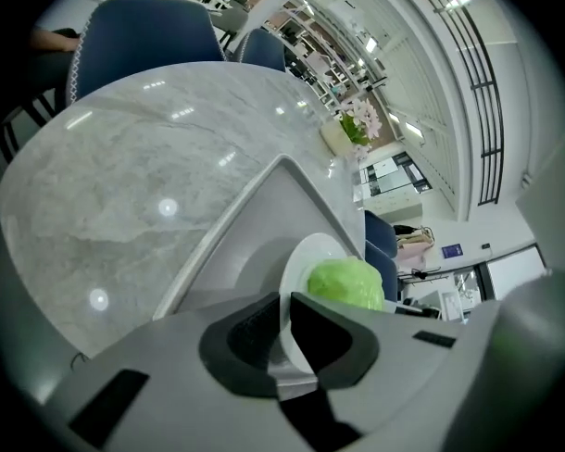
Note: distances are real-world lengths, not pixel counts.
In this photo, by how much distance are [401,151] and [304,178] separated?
23.282 ft

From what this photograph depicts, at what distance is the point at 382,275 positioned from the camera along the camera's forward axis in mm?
409

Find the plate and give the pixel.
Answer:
[297,263]

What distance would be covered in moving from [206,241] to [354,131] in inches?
20.39

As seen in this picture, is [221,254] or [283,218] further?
[283,218]

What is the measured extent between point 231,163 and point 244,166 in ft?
0.066

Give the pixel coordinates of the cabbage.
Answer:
[345,282]

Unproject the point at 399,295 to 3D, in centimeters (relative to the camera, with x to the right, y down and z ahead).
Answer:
(261.6, 154.2, 238.9)

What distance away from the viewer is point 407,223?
3.017 metres

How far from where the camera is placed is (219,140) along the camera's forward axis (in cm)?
15.2

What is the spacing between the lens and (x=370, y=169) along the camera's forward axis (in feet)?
16.513

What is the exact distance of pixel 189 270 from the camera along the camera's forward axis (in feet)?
0.310

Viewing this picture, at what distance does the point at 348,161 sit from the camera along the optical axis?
0.619 m

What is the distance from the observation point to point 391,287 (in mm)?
374

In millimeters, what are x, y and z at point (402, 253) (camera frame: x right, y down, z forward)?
(2570, 583, 2429)

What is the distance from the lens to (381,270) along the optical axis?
0.422 meters

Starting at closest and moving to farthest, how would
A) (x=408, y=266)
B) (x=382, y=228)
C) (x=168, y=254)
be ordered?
(x=168, y=254) < (x=382, y=228) < (x=408, y=266)

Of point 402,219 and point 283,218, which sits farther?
point 402,219

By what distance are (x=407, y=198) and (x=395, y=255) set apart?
11.904ft
